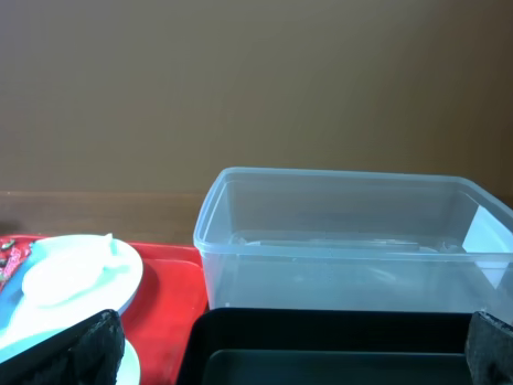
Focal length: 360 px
The off-center distance of the plate at pixel (19, 320) from the gripper centerline is 0.26 m left.
Looking down the gripper's axis, the fingertips are behind the red wrapper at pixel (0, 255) by 0.25 m.
The left/right displacement of the red wrapper relative to the tool tip is 0.32 m left.
